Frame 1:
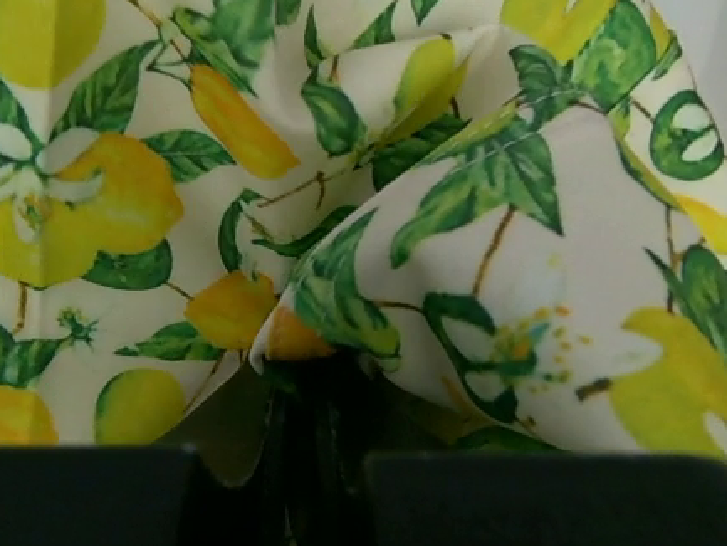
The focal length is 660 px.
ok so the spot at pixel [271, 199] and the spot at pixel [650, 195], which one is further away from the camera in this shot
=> the spot at pixel [271, 199]
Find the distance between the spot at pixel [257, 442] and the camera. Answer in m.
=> about 0.08 metres
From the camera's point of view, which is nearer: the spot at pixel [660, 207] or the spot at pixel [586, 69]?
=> the spot at pixel [660, 207]
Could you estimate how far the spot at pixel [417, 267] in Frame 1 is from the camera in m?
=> about 0.09 metres
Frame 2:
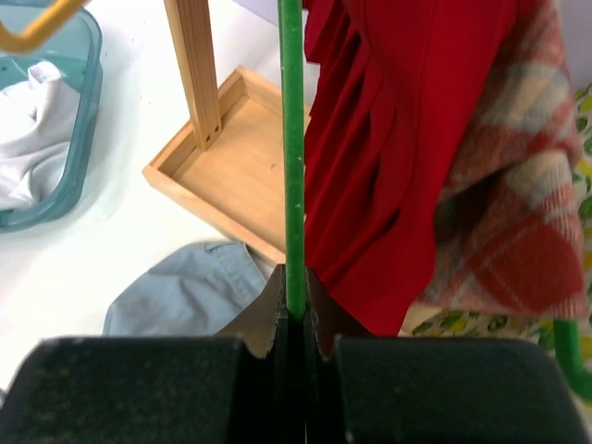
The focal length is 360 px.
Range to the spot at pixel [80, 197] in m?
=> about 0.54 metres
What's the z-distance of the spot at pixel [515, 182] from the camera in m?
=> about 0.21 metres
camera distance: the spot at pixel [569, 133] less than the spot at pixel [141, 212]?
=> yes
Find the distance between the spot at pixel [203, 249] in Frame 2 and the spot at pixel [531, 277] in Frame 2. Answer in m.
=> about 0.41 metres
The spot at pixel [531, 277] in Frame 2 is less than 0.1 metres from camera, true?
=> no
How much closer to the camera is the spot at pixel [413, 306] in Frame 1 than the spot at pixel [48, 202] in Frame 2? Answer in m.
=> 0.36 metres
